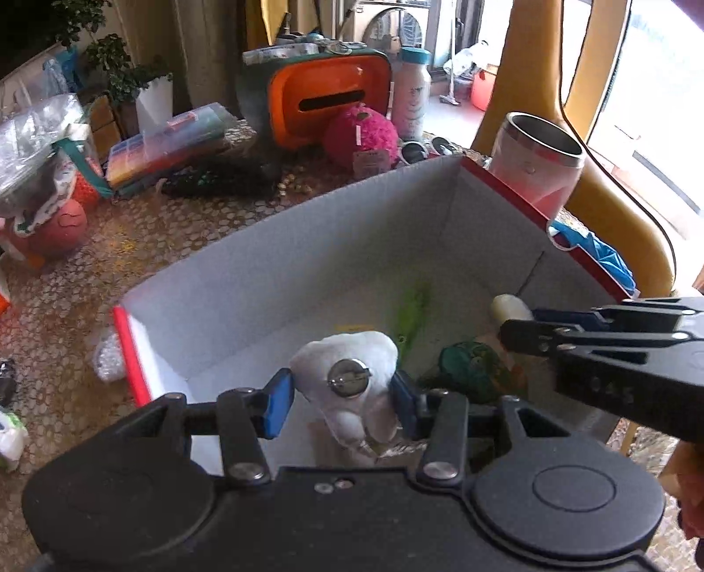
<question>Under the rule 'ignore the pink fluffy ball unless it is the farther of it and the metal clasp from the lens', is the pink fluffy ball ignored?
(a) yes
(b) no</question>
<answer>(b) no</answer>
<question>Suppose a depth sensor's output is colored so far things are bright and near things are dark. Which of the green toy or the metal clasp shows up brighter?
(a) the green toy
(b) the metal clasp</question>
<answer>(a) the green toy</answer>
